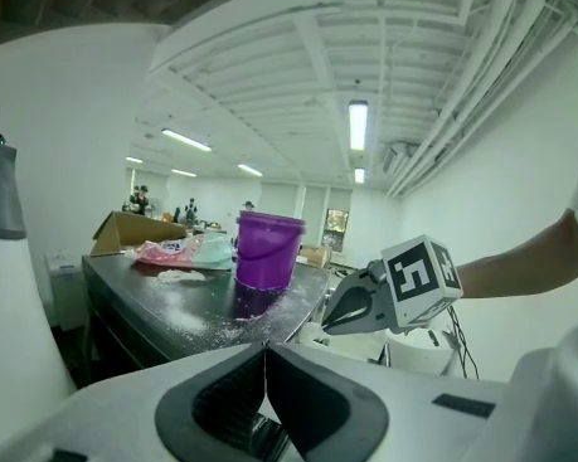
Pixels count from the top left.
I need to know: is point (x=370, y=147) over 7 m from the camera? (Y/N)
N

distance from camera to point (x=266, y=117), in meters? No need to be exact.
The depth is 2.9 m.

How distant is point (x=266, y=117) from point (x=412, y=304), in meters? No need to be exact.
Looks like 3.4 m.

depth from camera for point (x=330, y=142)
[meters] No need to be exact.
Depth: 3.6 m.

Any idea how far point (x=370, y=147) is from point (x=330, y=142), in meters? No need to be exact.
Just about 0.8 m.

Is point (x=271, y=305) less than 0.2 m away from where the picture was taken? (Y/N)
N

